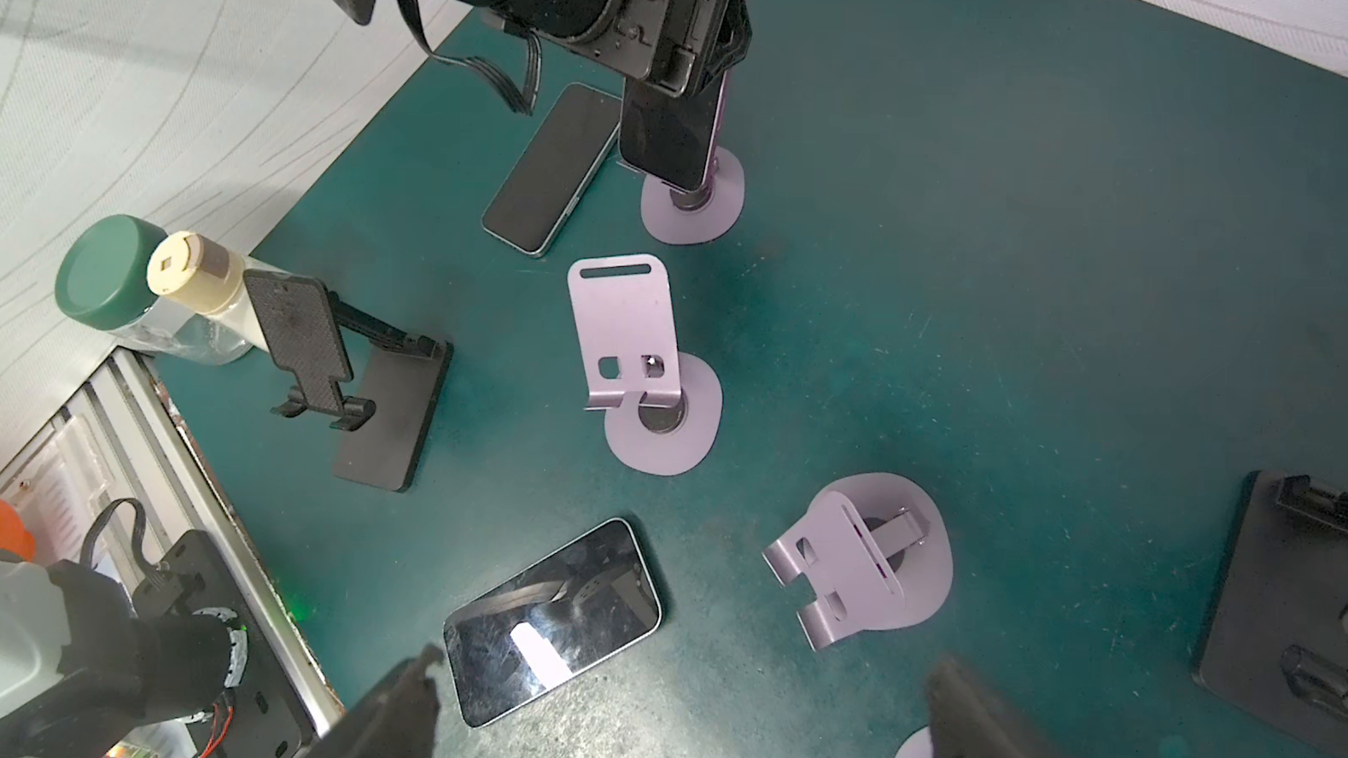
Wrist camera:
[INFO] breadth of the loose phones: 2.9 inches
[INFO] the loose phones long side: 5.9 inches
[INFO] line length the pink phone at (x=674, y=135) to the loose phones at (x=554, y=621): 11.9 inches
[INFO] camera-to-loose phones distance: 14.6 inches
